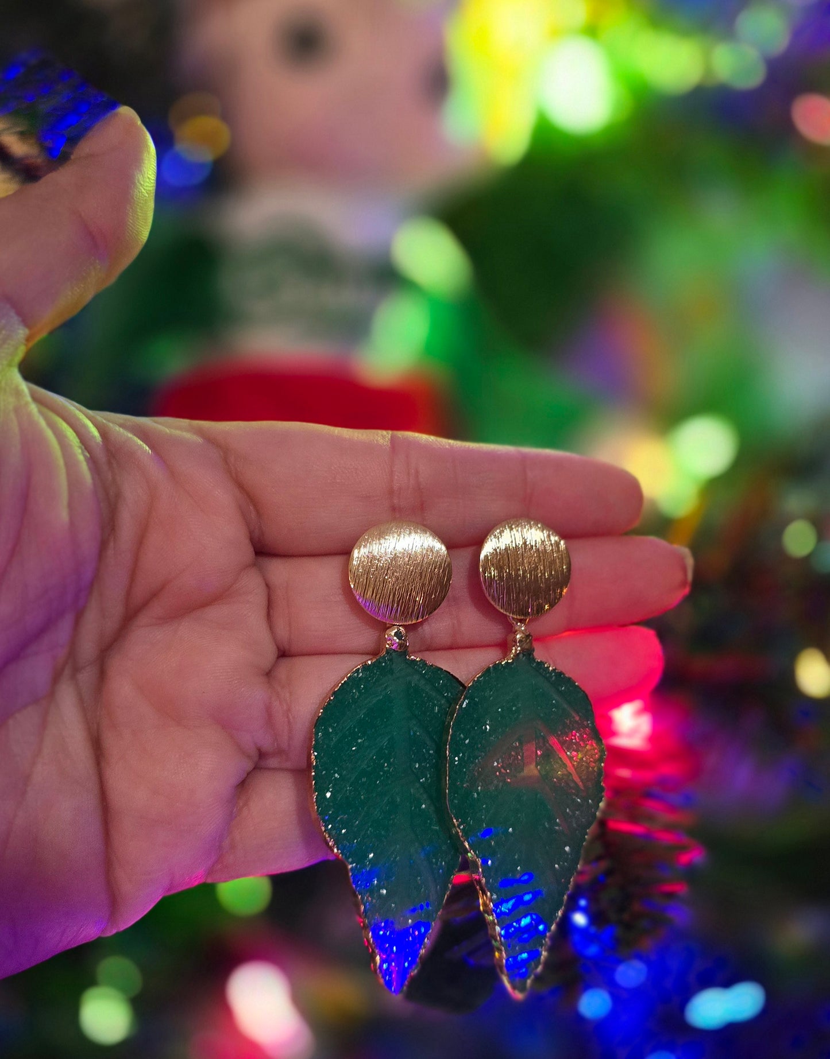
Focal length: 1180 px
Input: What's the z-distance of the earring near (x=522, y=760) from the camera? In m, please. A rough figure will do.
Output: 0.20 meters
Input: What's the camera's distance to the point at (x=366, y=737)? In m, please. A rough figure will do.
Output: 0.20 meters
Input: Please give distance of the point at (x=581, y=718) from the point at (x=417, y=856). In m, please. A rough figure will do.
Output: 0.04 meters
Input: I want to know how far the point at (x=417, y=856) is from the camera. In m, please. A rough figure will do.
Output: 0.20 meters
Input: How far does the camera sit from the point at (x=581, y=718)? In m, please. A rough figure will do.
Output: 0.21 meters
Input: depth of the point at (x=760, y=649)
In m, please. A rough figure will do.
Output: 0.24 meters
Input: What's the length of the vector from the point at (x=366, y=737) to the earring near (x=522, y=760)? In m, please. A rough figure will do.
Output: 0.03 meters
